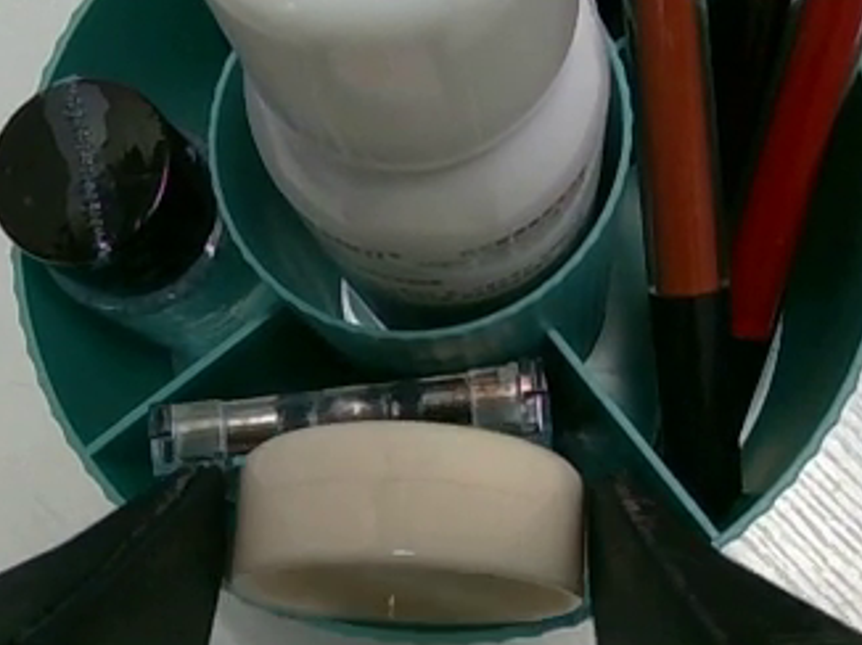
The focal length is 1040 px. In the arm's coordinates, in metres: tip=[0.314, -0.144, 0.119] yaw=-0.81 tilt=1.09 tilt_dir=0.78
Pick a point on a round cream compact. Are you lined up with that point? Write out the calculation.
Round cream compact: at (384, 522)
Going straight down, the gripper lands at: (399, 489)
Offset right in the picture ≈ 0.000 m
Offset up in the picture ≈ -0.006 m
Picture right, in the arm's axes = (cos(yaw), sin(yaw)) = (cos(-0.81), sin(-0.81)) = (0.689, -0.724)
Picture up, in the arm's axes = (-sin(yaw), cos(yaw)) = (0.724, 0.689)
Move = offset right × picture right + offset up × picture up = 0.000 × (0.689, -0.724) + (-0.006) × (0.724, 0.689) = (-0.004, -0.004) m
New position = tip + move = (0.314, -0.144) + (-0.004, -0.004) = (0.310, -0.148) m
Length of the move = √((-0.004)² + (-0.004)²) = 0.006 m
Lined up (within 0.02 m)? 0.006 < 0.02, so yes
